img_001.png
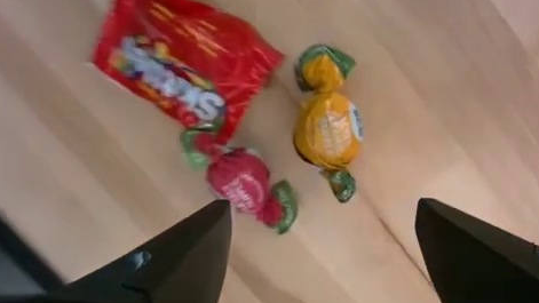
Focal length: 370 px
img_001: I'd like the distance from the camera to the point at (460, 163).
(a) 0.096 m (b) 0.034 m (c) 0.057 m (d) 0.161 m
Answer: d
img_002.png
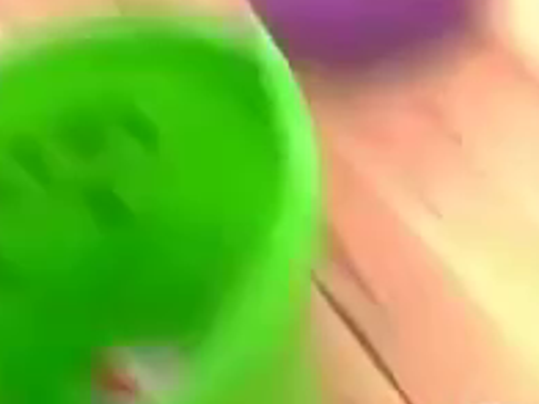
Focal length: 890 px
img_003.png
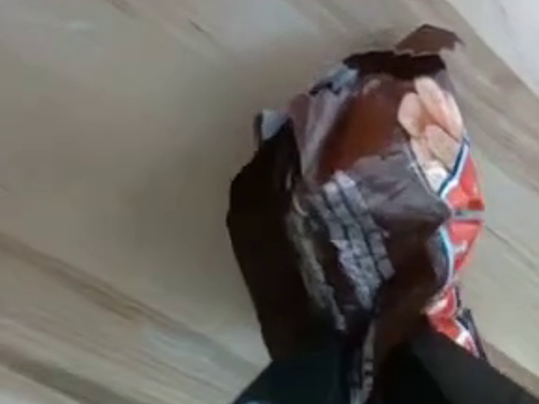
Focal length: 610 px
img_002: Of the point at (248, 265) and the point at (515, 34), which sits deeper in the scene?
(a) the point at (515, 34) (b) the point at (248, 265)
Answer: a
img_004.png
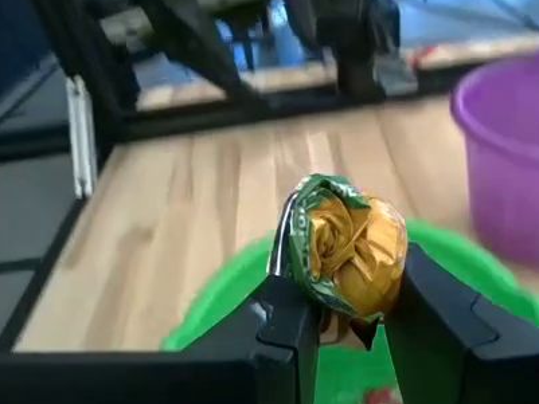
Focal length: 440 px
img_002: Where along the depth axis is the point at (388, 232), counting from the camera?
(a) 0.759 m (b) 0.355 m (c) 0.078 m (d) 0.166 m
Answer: b
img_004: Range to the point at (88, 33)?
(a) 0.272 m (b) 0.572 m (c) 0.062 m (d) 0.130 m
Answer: b
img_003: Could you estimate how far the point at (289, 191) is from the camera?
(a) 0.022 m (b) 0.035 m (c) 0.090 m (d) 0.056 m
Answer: c
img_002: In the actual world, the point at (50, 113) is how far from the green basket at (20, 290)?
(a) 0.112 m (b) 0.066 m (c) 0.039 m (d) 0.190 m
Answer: b
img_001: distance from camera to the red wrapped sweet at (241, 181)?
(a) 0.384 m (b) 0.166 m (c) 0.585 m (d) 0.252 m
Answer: b
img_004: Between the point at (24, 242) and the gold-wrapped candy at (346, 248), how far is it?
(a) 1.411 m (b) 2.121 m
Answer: b
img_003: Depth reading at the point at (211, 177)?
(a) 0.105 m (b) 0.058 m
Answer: a
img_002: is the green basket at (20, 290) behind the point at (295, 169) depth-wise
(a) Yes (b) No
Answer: a
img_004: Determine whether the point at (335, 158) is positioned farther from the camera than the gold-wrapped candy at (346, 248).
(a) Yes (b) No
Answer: a
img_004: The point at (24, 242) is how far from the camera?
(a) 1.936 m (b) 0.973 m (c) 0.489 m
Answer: a
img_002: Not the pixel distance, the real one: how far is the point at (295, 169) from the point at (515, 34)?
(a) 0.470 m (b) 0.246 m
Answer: b
